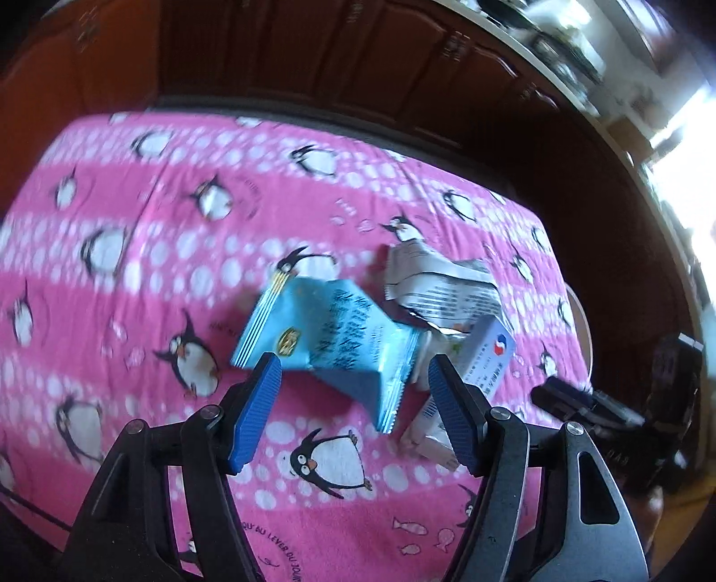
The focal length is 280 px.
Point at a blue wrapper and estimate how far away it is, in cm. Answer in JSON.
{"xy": [324, 328], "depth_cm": 17.2}
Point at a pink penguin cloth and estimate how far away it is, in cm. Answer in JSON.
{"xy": [145, 235], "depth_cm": 18.0}
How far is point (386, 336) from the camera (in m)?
0.18
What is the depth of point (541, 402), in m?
0.17
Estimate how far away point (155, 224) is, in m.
0.19
